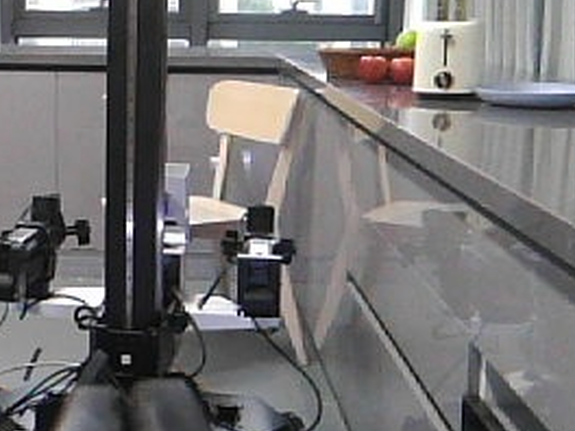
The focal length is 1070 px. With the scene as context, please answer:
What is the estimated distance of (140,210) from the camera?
6.869 ft

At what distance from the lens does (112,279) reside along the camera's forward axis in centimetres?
200.9

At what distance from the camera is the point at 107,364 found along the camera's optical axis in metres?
2.076

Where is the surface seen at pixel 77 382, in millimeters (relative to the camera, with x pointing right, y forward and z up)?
(-394, 2002, -316)

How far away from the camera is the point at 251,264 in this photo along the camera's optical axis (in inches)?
83.81

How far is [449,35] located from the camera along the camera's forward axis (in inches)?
89.79

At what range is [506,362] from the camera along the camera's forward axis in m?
1.324

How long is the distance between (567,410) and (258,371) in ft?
6.810

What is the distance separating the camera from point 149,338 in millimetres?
2102

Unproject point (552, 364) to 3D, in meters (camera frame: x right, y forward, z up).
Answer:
(0.266, 1.165, -0.152)

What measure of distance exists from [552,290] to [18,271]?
4.078 feet

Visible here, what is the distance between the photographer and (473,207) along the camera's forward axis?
4.685 feet

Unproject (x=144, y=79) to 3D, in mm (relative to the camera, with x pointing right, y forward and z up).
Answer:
(-272, 2047, 262)

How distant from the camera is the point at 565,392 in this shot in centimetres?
113.0

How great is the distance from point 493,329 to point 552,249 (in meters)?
0.250

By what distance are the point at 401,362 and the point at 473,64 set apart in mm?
732
